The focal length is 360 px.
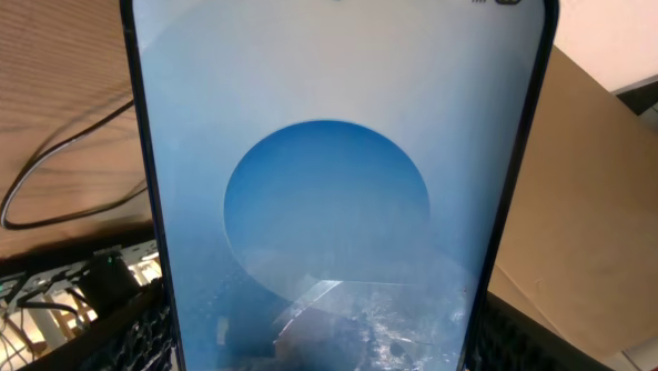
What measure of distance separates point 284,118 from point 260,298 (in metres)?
0.043

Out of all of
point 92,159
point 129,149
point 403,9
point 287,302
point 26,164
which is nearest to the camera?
point 403,9

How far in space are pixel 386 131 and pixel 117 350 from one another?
67mm

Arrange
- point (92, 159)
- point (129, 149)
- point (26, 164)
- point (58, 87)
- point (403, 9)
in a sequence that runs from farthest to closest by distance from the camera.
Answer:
point (129, 149)
point (92, 159)
point (26, 164)
point (58, 87)
point (403, 9)

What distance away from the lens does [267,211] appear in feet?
0.251

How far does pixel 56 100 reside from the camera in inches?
10.82

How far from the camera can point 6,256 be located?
0.388 metres

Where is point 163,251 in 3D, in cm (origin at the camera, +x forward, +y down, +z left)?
(8.1, 1.5, 3.8)

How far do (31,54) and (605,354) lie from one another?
1.074 metres

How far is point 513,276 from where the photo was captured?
84.0cm

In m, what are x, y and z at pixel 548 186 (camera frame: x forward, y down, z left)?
(0.812, 0.001, -0.493)

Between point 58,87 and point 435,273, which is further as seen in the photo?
point 58,87

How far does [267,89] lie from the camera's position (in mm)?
67

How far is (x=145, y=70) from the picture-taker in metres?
0.066

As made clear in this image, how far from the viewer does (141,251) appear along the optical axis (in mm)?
573

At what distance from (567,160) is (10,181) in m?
0.946

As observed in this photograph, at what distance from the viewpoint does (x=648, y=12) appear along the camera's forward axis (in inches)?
20.90

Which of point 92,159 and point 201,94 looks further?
point 92,159

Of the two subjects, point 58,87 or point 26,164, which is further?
point 26,164

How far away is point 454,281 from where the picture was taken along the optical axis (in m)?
0.082

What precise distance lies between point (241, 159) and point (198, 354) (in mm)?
55

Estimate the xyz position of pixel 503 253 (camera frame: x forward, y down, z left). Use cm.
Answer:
(84.6, 15.9, -40.7)

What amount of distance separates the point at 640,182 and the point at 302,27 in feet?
3.134
